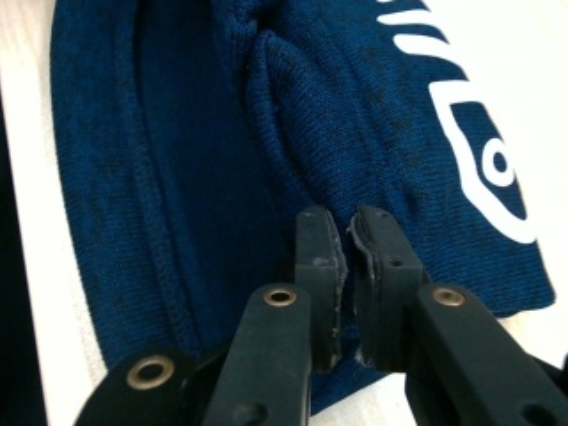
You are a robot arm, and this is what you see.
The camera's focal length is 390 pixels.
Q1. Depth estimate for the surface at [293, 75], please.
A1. The depth is 11.7 centimetres.

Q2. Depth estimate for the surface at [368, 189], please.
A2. The depth is 11.4 centimetres.

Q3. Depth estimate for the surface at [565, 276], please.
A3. The depth is 18.9 centimetres.

